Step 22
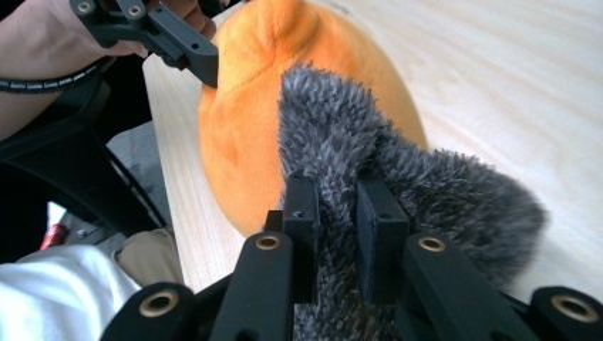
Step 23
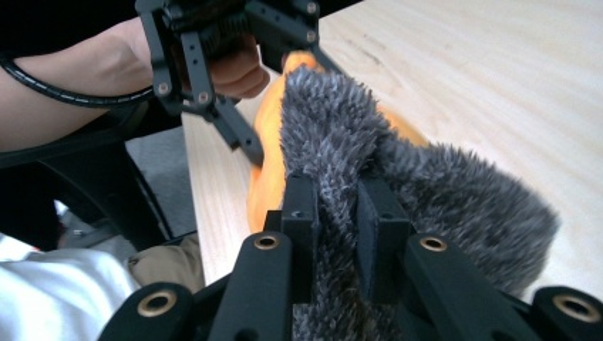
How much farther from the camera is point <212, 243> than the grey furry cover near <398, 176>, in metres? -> roughly 0.175 m
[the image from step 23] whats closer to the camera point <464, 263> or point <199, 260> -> point <464, 263>
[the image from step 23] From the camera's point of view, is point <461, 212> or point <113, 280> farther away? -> point <113, 280>
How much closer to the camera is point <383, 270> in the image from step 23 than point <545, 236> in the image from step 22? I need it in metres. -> 0.092 m
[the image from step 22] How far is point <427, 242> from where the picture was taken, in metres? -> roughly 0.069 m
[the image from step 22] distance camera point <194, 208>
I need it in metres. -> roughly 0.261 m
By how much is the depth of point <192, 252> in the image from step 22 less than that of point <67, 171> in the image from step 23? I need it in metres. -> 0.173 m
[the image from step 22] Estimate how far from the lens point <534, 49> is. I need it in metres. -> roughly 0.242 m
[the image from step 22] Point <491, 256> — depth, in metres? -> roughly 0.098 m
